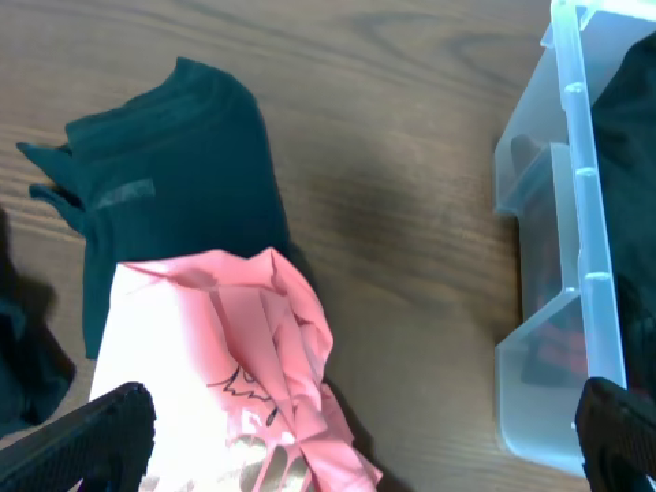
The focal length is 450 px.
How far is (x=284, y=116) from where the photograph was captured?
0.354 m

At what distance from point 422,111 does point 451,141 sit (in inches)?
1.42

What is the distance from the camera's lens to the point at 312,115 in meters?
0.356

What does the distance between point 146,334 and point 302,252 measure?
0.121 m

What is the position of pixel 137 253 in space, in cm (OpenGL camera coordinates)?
(-11.1, -0.4, -26.5)

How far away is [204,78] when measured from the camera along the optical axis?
335 mm

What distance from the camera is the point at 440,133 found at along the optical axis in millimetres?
360

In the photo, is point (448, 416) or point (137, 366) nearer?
point (137, 366)

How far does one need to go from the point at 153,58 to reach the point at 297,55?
11.6 centimetres

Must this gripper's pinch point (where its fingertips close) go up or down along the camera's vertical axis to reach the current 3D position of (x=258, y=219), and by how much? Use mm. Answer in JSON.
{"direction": "up", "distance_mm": 52}

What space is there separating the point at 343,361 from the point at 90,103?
26.9 centimetres

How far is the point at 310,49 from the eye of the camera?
384mm

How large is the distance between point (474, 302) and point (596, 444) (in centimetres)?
22.7

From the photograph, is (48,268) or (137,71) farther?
(137,71)

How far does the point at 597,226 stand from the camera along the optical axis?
16.9cm

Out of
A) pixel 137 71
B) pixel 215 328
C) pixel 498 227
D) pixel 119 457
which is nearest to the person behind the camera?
pixel 119 457

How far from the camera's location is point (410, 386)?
280mm

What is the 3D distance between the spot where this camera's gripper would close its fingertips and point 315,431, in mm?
144

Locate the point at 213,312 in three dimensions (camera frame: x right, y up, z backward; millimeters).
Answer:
(-55, -32, -220)

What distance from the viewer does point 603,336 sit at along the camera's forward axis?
155mm

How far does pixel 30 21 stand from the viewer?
37.2 centimetres

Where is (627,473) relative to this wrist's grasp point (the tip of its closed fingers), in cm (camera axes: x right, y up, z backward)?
(4.9, -0.7, 1.9)

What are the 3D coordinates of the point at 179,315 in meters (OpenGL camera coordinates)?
(-0.070, -0.033, -0.215)

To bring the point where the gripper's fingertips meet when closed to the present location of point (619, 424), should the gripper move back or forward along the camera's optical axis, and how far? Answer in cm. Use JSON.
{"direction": "back", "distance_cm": 2.0}

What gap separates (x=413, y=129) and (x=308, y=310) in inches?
7.36

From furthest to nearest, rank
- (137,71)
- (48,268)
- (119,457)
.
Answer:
1. (137,71)
2. (48,268)
3. (119,457)

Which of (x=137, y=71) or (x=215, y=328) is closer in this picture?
(x=215, y=328)
